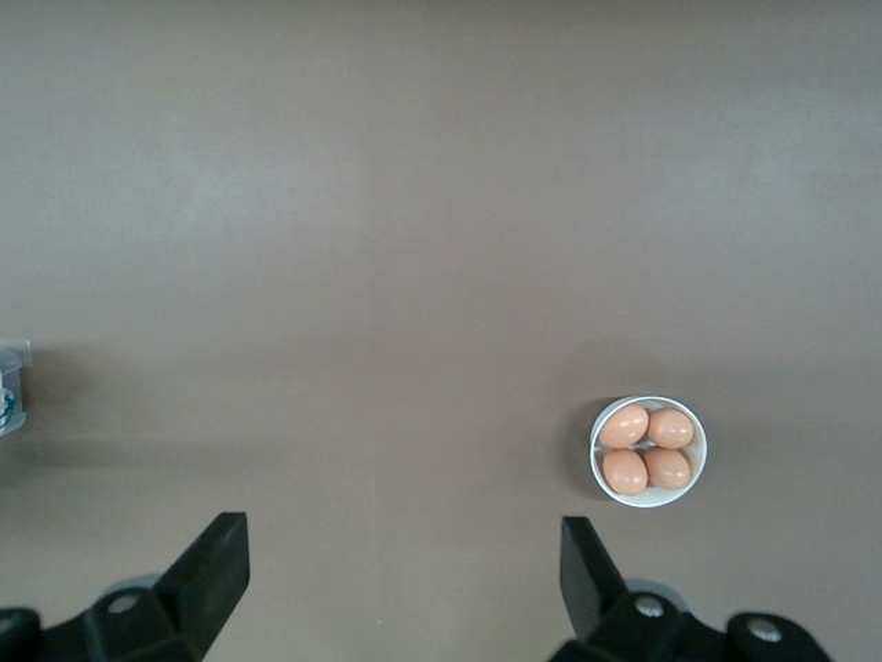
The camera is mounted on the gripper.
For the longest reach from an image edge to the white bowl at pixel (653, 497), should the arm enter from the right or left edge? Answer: Left.
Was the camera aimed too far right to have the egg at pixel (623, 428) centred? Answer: No.
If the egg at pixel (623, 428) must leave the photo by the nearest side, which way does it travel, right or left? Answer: Right.
